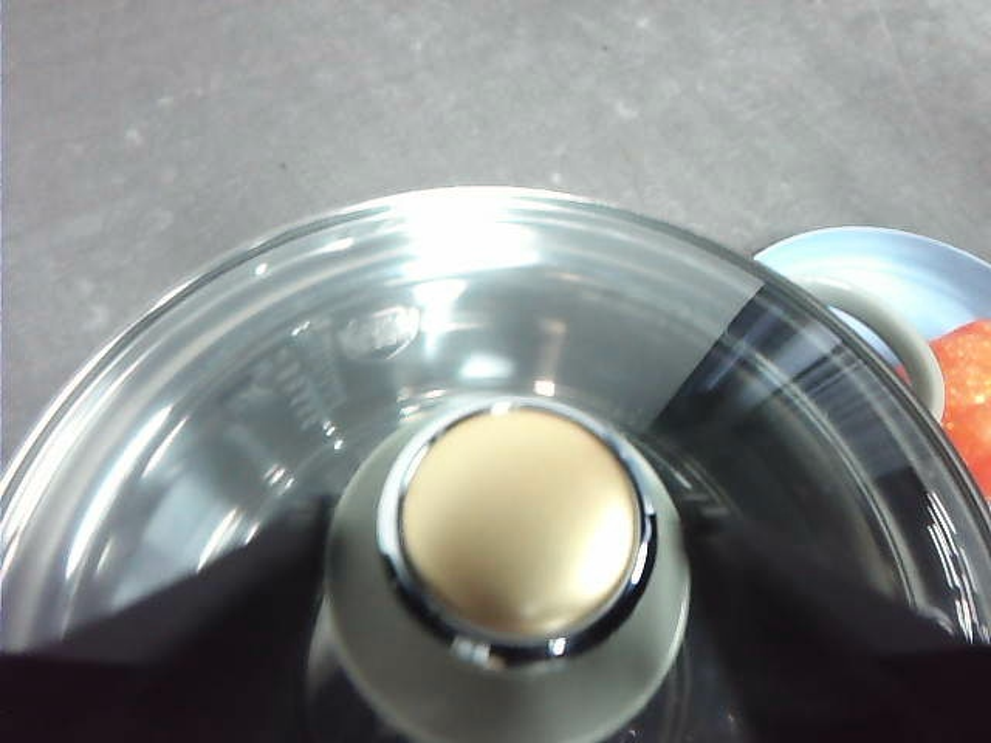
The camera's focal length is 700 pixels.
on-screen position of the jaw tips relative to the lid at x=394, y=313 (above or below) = Below.
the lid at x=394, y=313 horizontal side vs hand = Left.
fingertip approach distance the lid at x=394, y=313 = 10.2cm.
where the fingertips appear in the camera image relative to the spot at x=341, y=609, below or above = Above.
